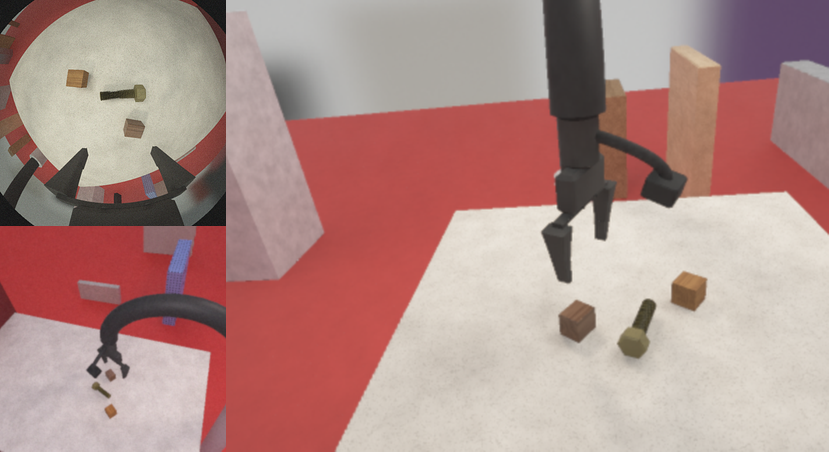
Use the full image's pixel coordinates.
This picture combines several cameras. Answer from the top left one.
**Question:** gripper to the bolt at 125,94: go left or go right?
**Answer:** right

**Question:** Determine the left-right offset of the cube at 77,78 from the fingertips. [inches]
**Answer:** 3.1 left

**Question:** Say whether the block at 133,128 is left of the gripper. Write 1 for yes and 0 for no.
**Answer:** 0

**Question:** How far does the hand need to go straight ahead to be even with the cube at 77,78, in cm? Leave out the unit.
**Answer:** 5.6

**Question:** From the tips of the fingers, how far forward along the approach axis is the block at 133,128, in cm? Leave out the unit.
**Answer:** 5.6

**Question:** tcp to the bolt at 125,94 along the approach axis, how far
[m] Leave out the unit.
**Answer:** 0.066

